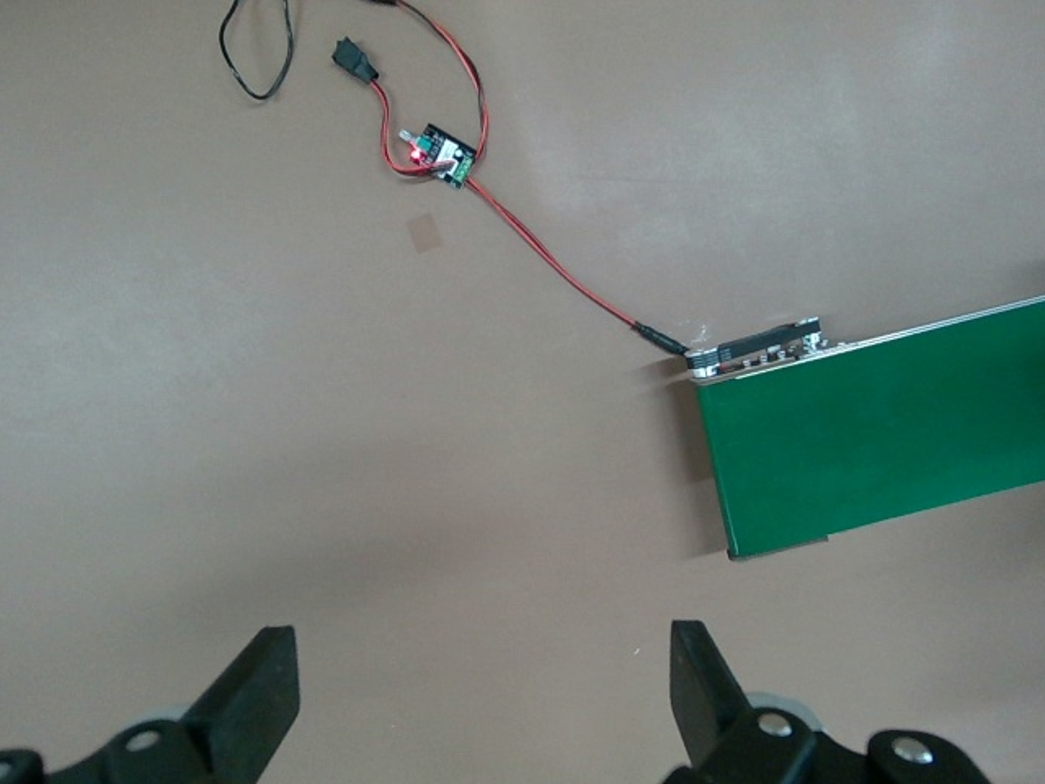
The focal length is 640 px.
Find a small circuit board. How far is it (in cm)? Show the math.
Location: (436, 147)
Edges: (404, 133), (467, 170)
Size in pixels = √((467 - 404)² + (170 - 133)²) = 73 px
True size ≈ 6.2 cm
Depth = focal length · true size / size in pixels = 640 · 6.2 / 73 = 54.4 cm
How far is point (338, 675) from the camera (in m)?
0.606
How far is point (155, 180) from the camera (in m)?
0.535
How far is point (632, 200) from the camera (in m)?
0.546
